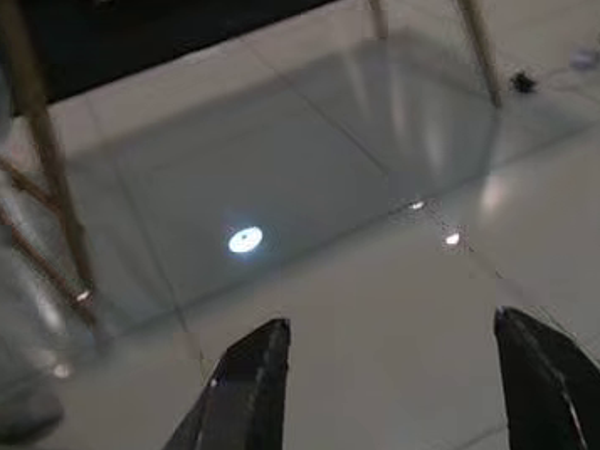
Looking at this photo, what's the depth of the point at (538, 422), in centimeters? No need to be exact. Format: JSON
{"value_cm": 9}
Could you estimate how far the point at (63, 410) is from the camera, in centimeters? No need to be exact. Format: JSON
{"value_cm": 114}
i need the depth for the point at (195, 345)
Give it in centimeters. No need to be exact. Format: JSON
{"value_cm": 118}
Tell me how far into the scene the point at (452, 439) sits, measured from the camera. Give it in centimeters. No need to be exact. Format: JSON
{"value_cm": 94}
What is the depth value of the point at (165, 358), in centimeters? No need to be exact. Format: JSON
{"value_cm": 118}
